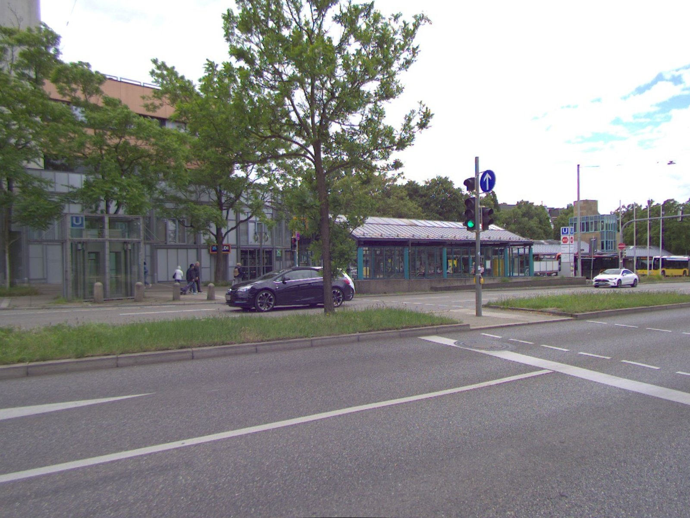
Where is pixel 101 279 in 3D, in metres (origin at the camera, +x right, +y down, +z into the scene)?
(-10.43, 0.87, 18.27)

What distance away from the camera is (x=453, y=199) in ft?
230

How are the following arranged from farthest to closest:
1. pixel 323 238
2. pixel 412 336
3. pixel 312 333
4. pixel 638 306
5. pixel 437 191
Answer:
pixel 437 191
pixel 638 306
pixel 323 238
pixel 412 336
pixel 312 333

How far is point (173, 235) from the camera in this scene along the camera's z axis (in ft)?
109

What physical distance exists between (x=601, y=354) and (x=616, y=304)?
746 centimetres

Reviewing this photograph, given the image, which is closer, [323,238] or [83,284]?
[323,238]

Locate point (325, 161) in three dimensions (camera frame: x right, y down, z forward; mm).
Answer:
(-425, -2087, 9505)

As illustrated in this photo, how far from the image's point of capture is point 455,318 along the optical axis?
31.1 ft

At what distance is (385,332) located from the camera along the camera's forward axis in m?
8.26

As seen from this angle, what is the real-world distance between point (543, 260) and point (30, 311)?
115ft

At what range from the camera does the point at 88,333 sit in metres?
6.61

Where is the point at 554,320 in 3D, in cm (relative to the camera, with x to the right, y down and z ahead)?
(518, 146, 1045)

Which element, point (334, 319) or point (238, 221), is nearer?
point (334, 319)

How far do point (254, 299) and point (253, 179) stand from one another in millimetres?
14988

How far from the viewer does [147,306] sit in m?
15.3

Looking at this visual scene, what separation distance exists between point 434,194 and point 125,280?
191 ft

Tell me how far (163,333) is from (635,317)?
11.4 meters

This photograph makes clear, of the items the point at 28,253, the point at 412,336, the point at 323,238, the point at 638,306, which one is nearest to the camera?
the point at 412,336

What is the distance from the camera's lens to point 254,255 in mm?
37303

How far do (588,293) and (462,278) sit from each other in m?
14.6

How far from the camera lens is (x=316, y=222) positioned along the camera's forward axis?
360 inches

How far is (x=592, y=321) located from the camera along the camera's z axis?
420 inches
